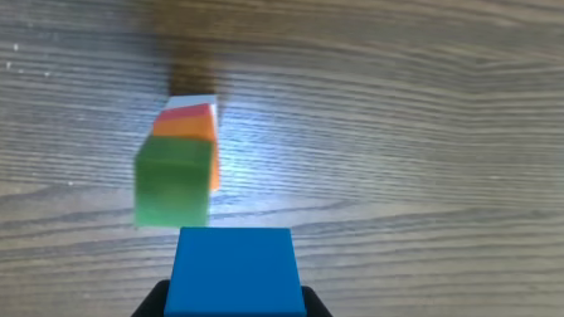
Now find how far the spot at pixel <438, 50> is from the spot at pixel <330, 273>. [centimeters]
~15.1 cm
dist the spot at pixel <106, 116> to the spot at pixel <139, 64>? [centimeters]
~3.5 cm
Depth reading at the spot at pixel <340, 100>? [centimeters]
~24.2 cm
